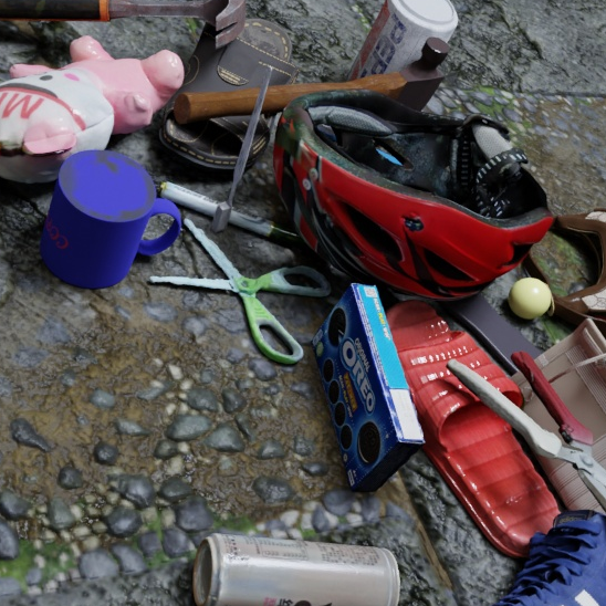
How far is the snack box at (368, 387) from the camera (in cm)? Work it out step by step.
Edges: (343, 294), (391, 475)
Physical span across the view ≈ 15.1 cm
Apparent span = √((391 - 343)² + (475 - 294)²) = 187 px
Focal length ≈ 1010 px
Depth = focal length · physical span / apparent span = 1010 · 15.1 / 187 = 81.6 cm
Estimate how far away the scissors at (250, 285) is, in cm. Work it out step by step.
Edges: (152, 276), (297, 363)
Physical span across the view ≈ 14.9 cm
Apparent span = √((297 - 152)² + (363 - 276)²) = 169 px
Depth = focal length · physical span / apparent span = 1010 · 14.9 / 169 = 89.0 cm
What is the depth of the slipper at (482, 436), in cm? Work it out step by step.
Edges: (426, 303), (511, 557)
Physical span across the view ≈ 22.6 cm
Apparent span = √((511 - 426)² + (557 - 303)²) = 268 px
Depth = focal length · physical span / apparent span = 1010 · 22.6 / 268 = 85.2 cm
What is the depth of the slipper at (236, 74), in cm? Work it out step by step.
Edges: (266, 20), (200, 167)
Physical span across the view ≈ 16.2 cm
Apparent span = √((266 - 200)² + (167 - 20)²) = 161 px
Depth = focal length · physical span / apparent span = 1010 · 16.2 / 161 = 101.6 cm
